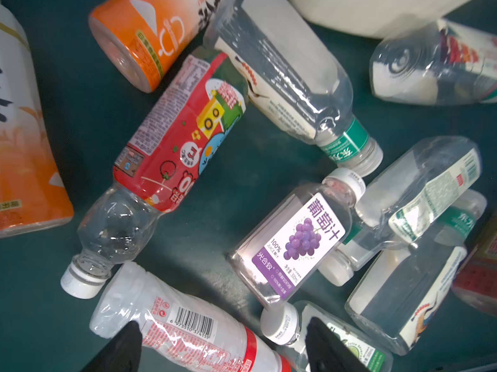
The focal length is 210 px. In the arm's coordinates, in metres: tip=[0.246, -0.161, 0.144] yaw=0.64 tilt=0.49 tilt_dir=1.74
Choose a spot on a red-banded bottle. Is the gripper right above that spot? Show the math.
Red-banded bottle: pixel (185, 333)
Going straight down, the gripper lands at: (189, 250)
Offset right in the picture ~ -0.009 m
Offset up in the picture ~ -0.051 m
Picture right, in the arm's axes = (cos(yaw), sin(yaw)) = (cos(0.64), sin(0.64)) = (0.802, 0.597)
Picture up, in the arm's axes = (-sin(yaw), cos(yaw)) = (-0.597, 0.802)
Move = offset right * picture right + offset up * picture up = -0.009 * (0.802, 0.597) + (-0.051) * (-0.597, 0.802) = (0.023, -0.046) m
Goal = tip + move = (0.246, -0.161) + (0.023, -0.046) = (0.269, -0.207) m
Length of the move = sqrt(0.023**2 + (-0.046)**2) = 0.051 m
Lined up (within 0.02 m)? 0.051 >= 0.02, so no
